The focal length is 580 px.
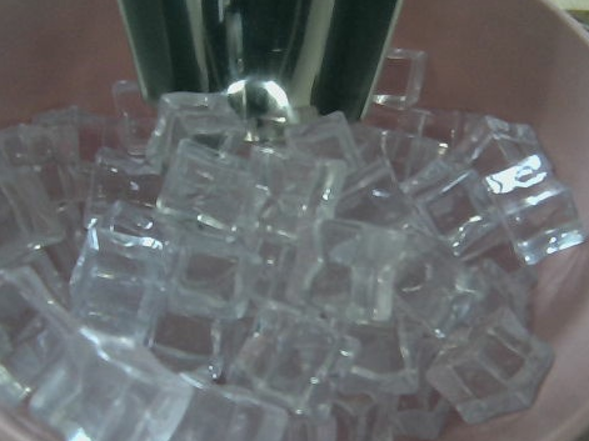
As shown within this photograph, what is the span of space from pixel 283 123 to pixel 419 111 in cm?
5.4

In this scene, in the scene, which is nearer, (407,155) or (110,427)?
(110,427)

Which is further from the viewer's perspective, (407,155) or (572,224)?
(407,155)

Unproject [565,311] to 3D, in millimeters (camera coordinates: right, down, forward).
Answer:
(78, 26, 167)

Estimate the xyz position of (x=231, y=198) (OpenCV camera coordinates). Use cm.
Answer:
(-1.9, -0.7, 18.0)

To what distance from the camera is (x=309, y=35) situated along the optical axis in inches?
6.33

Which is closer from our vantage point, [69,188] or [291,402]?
[291,402]

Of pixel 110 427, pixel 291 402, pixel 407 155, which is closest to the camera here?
pixel 110 427

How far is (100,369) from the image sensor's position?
0.14 m

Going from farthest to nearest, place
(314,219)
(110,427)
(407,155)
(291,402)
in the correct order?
(407,155) > (314,219) > (291,402) > (110,427)

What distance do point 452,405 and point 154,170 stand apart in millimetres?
117

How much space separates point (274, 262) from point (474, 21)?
0.369 ft

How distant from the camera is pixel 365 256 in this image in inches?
6.88

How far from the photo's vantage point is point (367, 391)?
0.16 meters

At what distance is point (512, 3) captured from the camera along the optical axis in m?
0.20

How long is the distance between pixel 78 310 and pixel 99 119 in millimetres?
75

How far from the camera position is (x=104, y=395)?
0.14 meters

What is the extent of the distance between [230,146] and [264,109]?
1.6 centimetres

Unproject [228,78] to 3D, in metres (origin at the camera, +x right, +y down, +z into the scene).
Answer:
(-0.020, -0.043, 0.177)

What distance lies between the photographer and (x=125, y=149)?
0.20 metres

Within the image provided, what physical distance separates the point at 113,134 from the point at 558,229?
5.86 inches

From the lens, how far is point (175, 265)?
0.561 ft

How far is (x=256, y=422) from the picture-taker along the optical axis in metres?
0.15
